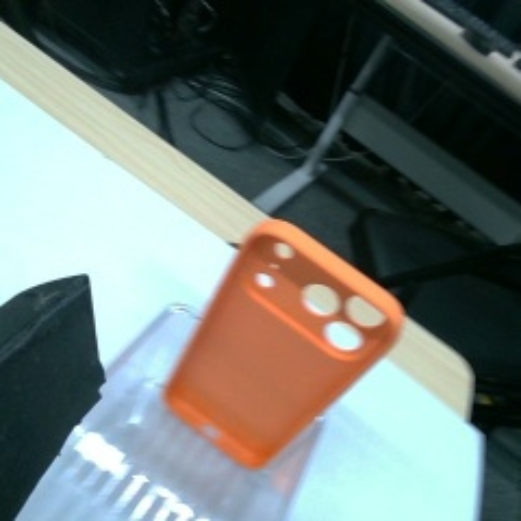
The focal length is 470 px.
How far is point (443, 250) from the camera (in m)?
1.032
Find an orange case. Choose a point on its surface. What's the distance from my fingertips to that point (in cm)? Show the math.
Where the fingertips would meet: at (320, 287), depth: about 11.2 cm
Orange case: at (289, 339), depth: about 22.3 cm
Forward = object depth - fingertip depth = 22.3 - 11.2 = 11.1 cm
Right of the fingertips: about -0.6 cm
Down from the fingertips: about 3.1 cm
Total distance = sqrt(forward^2 + right^2 + down^2) = sqrt(11.1^2 + (-0.6)^2 + 3.1^2) = 11.5 cm
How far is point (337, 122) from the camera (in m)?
1.620
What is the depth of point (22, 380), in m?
0.063
